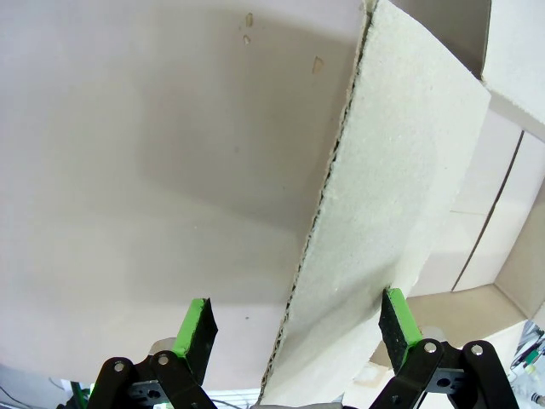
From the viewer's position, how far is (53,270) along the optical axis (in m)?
0.23

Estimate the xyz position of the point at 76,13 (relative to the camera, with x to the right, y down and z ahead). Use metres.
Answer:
(-0.130, -0.130, 0.145)

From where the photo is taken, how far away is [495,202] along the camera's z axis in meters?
0.32

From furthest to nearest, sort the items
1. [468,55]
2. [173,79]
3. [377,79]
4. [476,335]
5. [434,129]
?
[476,335] > [468,55] > [173,79] > [434,129] > [377,79]

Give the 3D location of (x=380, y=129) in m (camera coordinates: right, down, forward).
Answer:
(0.032, -0.024, 0.088)

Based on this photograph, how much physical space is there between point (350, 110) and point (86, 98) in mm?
184

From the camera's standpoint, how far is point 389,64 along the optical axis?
79mm

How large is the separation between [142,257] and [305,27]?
0.22m

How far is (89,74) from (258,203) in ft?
0.53

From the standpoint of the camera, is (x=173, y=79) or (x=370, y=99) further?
(x=173, y=79)

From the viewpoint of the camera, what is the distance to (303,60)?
199mm

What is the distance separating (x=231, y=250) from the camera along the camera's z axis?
26.2cm

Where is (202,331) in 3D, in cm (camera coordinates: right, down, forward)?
(-2.8, 4.9, 11.5)

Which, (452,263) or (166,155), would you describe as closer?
(166,155)

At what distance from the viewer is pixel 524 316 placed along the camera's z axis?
1.118 ft

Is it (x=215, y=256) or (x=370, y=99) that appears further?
(x=215, y=256)

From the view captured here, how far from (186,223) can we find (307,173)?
0.342 ft

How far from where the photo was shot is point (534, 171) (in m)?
0.32

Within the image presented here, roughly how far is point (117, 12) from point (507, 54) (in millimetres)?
243

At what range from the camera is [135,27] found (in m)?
0.16

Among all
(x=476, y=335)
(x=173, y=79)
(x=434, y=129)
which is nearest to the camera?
(x=434, y=129)

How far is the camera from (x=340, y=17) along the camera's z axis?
0.19 meters

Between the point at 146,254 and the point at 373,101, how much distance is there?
0.732 ft
